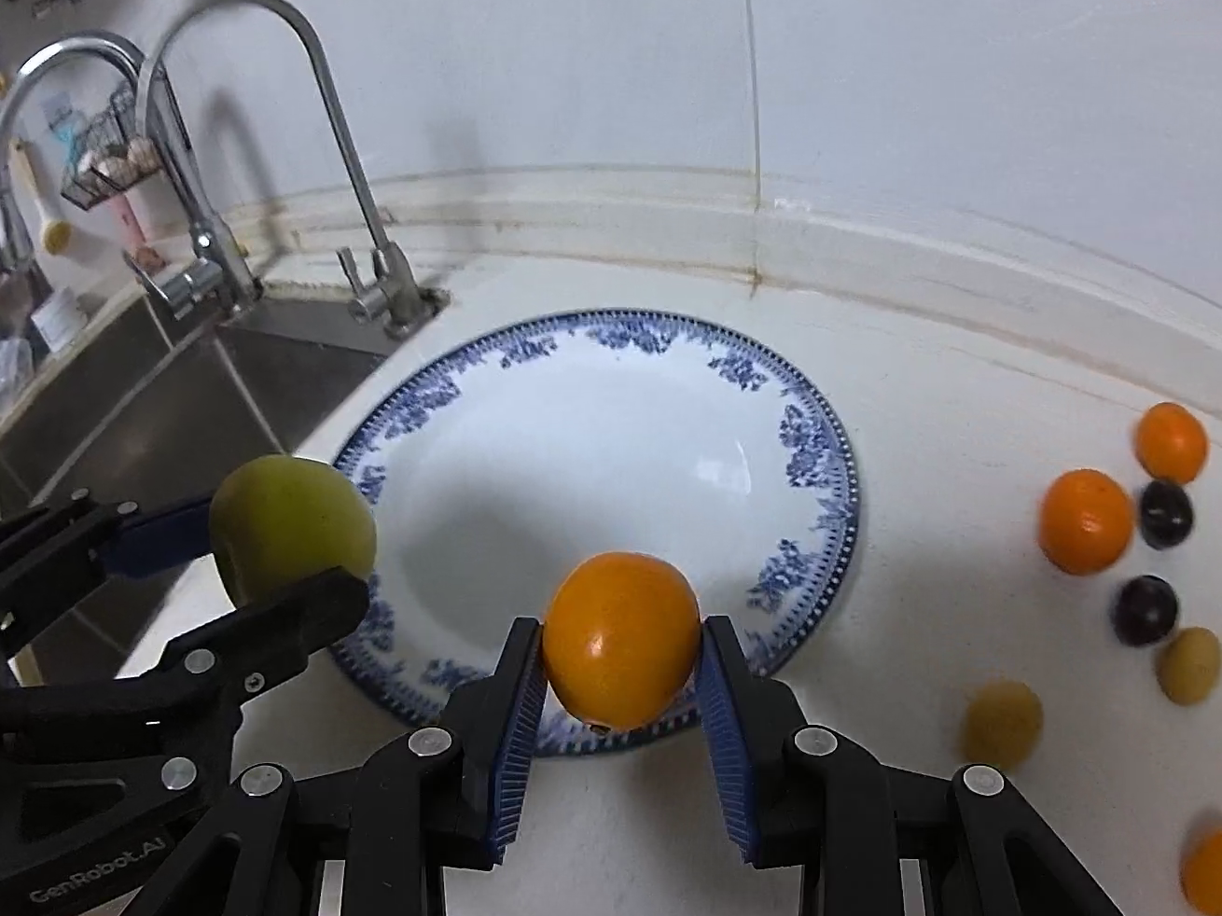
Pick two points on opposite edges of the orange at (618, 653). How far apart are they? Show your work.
Real size ~ 3.7 cm
Endpoints: (610, 730), (630, 552)
Size in pixels = sqrt((630 - 610)**2 + (730 - 552)**2) = 179 px
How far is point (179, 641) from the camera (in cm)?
9.2
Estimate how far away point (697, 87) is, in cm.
26.2
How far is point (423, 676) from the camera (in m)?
0.170
